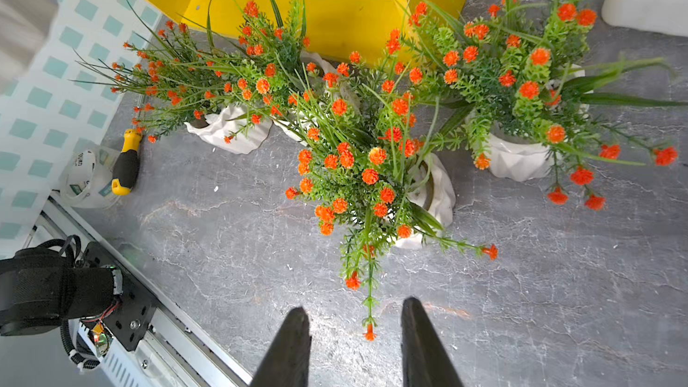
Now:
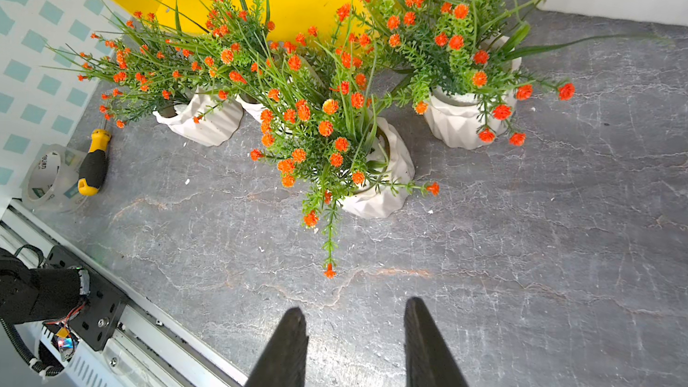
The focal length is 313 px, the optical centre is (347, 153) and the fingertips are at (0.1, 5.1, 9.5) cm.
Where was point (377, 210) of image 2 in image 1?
[415, 244]
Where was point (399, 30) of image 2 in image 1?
[457, 66]
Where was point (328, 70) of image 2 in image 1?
[371, 101]
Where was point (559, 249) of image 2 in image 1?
[621, 304]
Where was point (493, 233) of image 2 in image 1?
[543, 277]
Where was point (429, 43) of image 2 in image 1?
[489, 78]
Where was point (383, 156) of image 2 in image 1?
[427, 194]
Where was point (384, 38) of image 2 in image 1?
[437, 71]
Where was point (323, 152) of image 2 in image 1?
[365, 198]
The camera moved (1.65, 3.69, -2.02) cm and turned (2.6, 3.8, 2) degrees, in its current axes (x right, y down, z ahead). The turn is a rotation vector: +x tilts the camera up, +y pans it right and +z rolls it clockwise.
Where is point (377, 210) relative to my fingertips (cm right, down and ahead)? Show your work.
In image 1: (415, 244)
Lens distortion: small
Without the rotation = (415, 244) rotated by (-2.6, -3.8, -2) degrees = (398, 256)
Shift in y = 256 − 210 = 46 px
Pixels from centre = 256 − 153 = 103 px
Depth = (focal length × move down − pixels from centre × move ahead) ÷ shift = (313 × 3.69 − 103 × (-2.02)) ÷ 46 = (1154.97 − (-208.06)) ÷ 46 = 1363.03 ÷ 46 = 29.6 cm
Right of the camera ≈ 2.8 cm
Down from the camera ≈ 5.0 cm
Offset = (right, down, depth) − fingertips = (2.8, 5.0, 29.6) − (0.1, 5.1, 9.5) = (2.7, -0.1, 20.1) cm
Is that point where the fingertips would close? no
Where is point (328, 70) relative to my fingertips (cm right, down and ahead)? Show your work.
In image 1: (371, 101)
Lens distortion: small
Without the rotation = (371, 101) rotated by (-2.6, -3.8, -2) degrees = (349, 115)
Shift in y = 115 − 70 = 45 px
Pixels from centre = 115 − 153 = -38 px
Depth = (focal length × move down − pixels from centre × move ahead) ÷ shift = (313 × 3.69 − (-38) × (-2.02)) ÷ 45 = (1154.97 − 76.76) ÷ 45 = 1078.21 ÷ 45 = 24.0 cm
Right of the camera ≈ -1.5 cm
Down from the camera ≈ -5.9 cm
Offset = (right, down, depth) − fingertips = (-1.5, -5.9, 24.0) − (0.1, 5.1, 9.5) = (-1.6, -11.0, 14.5) cm
Is that point where the fingertips would close? no
